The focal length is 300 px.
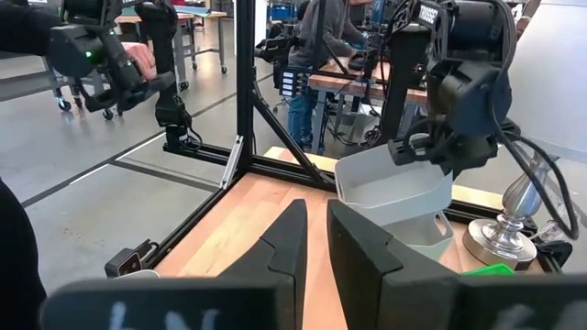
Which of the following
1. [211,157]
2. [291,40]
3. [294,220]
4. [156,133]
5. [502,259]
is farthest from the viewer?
[156,133]

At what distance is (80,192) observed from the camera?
2130mm

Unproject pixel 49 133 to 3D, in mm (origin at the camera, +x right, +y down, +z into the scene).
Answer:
(-2466, -300, 2941)

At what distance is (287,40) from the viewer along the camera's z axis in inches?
80.87

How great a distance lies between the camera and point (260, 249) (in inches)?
2.60

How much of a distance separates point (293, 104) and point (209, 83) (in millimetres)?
2777

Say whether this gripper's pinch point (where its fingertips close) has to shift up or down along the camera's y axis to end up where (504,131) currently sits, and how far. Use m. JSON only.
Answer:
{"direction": "up", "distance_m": 0.059}

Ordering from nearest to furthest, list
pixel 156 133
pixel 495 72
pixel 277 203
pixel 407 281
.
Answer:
pixel 407 281 < pixel 495 72 < pixel 277 203 < pixel 156 133

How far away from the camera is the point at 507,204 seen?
0.59m

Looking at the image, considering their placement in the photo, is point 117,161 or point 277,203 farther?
point 117,161

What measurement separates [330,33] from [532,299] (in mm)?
2213

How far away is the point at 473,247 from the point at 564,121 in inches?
12.26

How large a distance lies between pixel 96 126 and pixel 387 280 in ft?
12.46

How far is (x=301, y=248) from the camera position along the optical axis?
0.07 m

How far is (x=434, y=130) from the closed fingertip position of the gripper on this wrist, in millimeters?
385

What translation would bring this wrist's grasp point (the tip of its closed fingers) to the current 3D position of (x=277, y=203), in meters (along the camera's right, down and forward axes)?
(-0.048, 0.083, 0.623)

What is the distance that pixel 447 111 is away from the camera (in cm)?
39.0

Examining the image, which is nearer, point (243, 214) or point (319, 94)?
point (243, 214)

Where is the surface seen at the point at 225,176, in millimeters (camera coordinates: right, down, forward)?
(-178, 35, 777)

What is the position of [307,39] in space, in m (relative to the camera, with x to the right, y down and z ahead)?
(0.107, -0.862, 2.051)

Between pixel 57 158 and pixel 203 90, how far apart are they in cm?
224.0

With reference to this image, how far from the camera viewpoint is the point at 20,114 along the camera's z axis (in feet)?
10.88

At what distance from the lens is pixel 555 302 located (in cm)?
3.3

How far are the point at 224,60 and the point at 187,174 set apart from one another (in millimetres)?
3519

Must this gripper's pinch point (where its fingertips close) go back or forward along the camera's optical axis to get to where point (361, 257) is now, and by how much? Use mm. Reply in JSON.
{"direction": "back", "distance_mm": 37}

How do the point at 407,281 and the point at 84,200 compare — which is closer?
the point at 407,281

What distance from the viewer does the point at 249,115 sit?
0.78 meters
